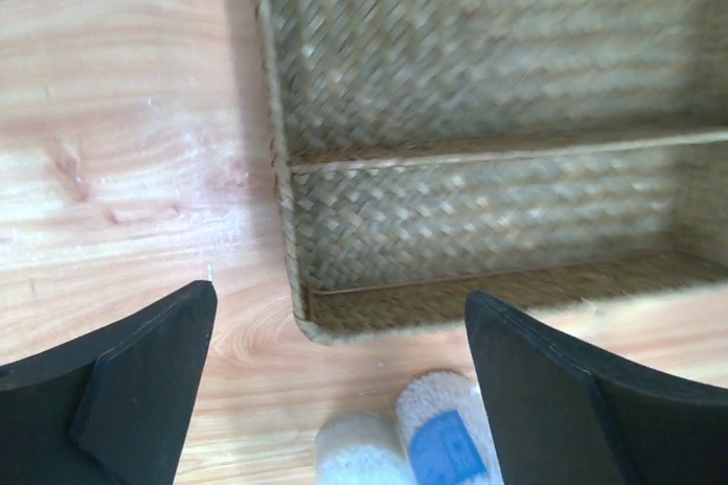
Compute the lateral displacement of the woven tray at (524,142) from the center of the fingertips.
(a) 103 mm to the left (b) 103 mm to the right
(b)

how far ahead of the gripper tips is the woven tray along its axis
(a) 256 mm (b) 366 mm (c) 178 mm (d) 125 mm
(d)

